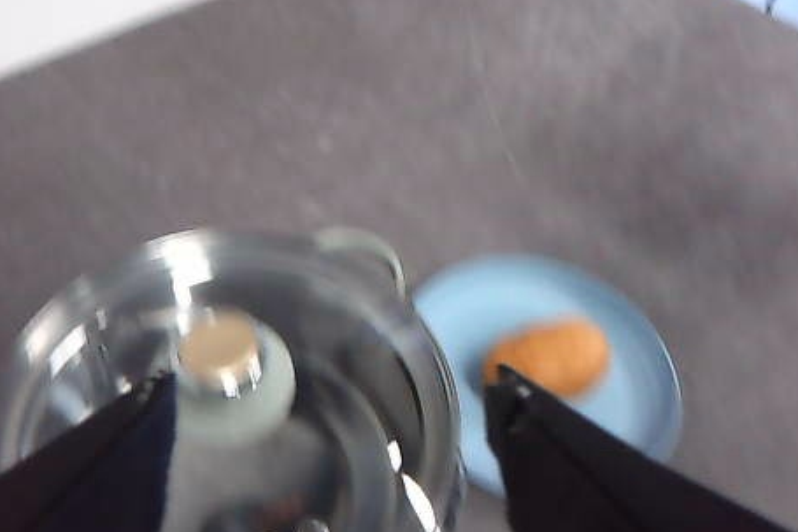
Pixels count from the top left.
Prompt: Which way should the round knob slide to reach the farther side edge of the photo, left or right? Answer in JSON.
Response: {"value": "right"}

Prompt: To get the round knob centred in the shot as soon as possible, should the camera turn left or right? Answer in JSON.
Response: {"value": "left"}

